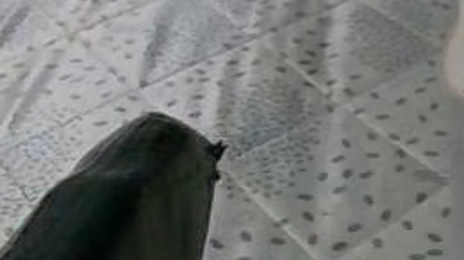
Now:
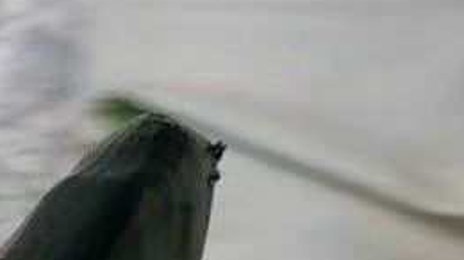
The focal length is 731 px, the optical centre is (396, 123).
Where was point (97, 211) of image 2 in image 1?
on the gripper
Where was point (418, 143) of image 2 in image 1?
out of view
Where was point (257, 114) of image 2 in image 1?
out of view
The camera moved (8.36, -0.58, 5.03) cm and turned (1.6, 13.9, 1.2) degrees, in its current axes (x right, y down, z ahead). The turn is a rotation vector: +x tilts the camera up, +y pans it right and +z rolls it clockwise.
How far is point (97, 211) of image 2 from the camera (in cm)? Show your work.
Match in image 1: it moves with the camera, so can't triangulate
Estimated depth ≈ 7.0 cm
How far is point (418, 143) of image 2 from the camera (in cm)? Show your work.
Match in image 1: out of view, so can't triangulate
Estimated depth ≈ 19.6 cm
